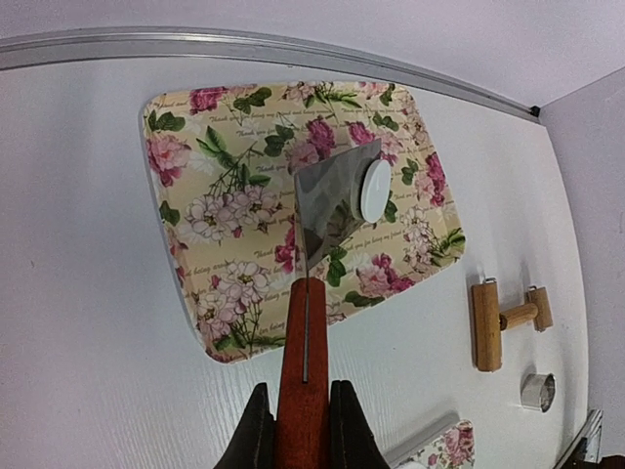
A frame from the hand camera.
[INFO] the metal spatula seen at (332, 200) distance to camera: 218 mm.
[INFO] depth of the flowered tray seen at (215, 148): 257 mm.
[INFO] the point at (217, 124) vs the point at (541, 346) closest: The point at (217, 124).
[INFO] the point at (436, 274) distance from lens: 314 mm.
